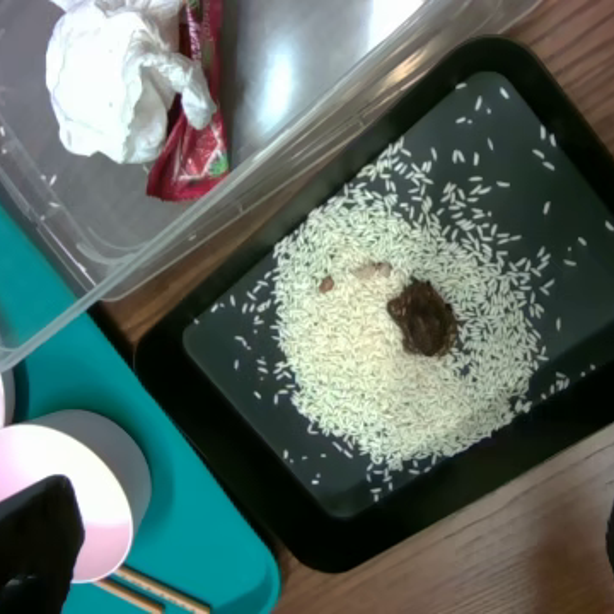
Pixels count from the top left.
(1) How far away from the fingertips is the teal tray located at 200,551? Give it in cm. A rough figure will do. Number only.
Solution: 36
